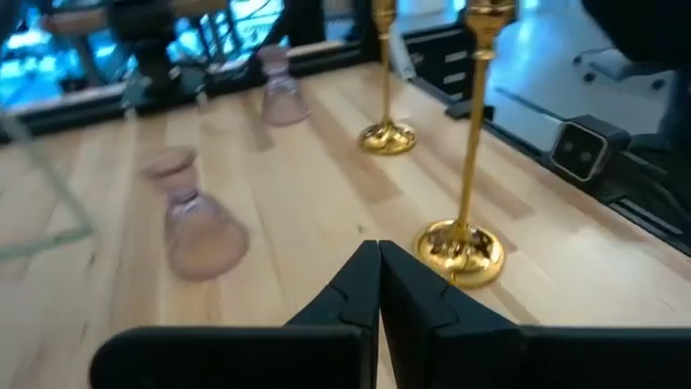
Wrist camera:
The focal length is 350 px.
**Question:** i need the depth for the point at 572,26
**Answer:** Approx. 345.5 cm

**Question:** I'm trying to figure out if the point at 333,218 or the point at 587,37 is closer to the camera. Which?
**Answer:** The point at 333,218

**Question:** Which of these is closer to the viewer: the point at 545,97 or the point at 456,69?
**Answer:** The point at 456,69

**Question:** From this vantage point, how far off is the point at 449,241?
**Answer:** Approx. 26.7 cm

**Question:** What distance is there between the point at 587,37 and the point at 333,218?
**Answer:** Approx. 389.8 cm

